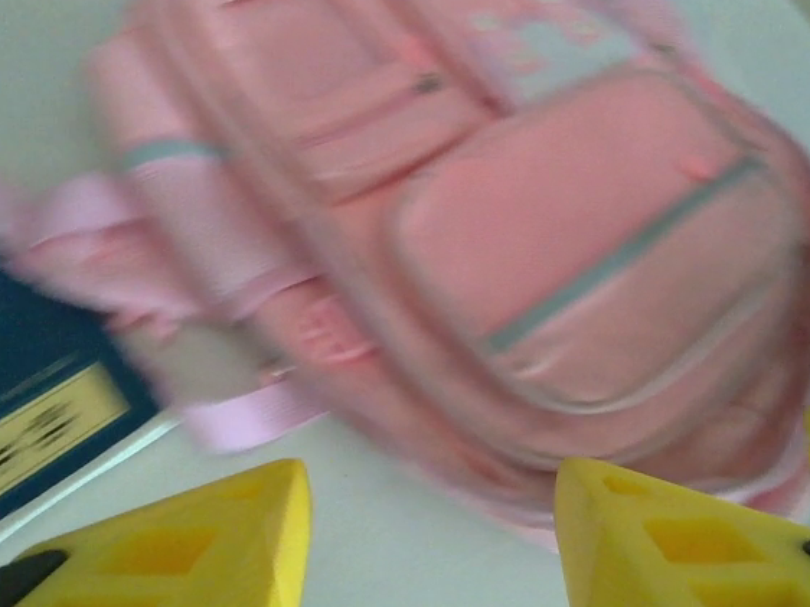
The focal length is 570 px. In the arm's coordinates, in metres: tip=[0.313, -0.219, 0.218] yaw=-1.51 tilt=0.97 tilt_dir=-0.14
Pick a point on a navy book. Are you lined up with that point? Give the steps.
Navy book: pixel (33, 401)
Spot straight below the gripper: (335, 530)
Offset right in the picture ≈ -0.127 m
Offset up in the picture ≈ 0.052 m
Picture right, in the arm's axes = (cos(yaw), sin(yaw)) = (cos(-1.51), sin(-1.51)) = (0.061, -0.998)
Picture up, in the arm's axes = (-sin(yaw), cos(yaw)) = (0.998, 0.061)
Move = offset right × picture right + offset up × picture up = -0.127 × (0.061, -0.998) + 0.052 × (0.998, 0.061) = (0.044, 0.130) m
Goal = tip + move = (0.313, -0.219) + (0.044, 0.130) = (0.357, -0.089) m
Distance to move = √(0.044² + 0.130²) = 0.137 m
Lined up (within 0.02 m)? 0.137 ≥ 0.02, so no
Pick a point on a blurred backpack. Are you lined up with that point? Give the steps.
Blurred backpack: pixel (538, 221)
Spot straight below the gripper: (335, 530)
Offset right in the picture ≈ 0.095 m
Offset up in the picture ≈ 0.147 m
Picture right, in the arm's axes = (cos(yaw), sin(yaw)) = (cos(-1.51), sin(-1.51)) = (0.061, -0.998)
Picture up, in the arm's axes = (-sin(yaw), cos(yaw)) = (0.998, 0.061)
Move = offset right × picture right + offset up × picture up = 0.095 × (0.061, -0.998) + 0.147 × (0.998, 0.061) = (0.153, -0.086) m
Goal = tip + move = (0.313, -0.219) + (0.153, -0.086) = (0.466, -0.305) m
Distance to move = √(0.153² + (-0.086)²) = 0.176 m
Lined up (within 0.02 m)? 0.176 ≥ 0.02, so no
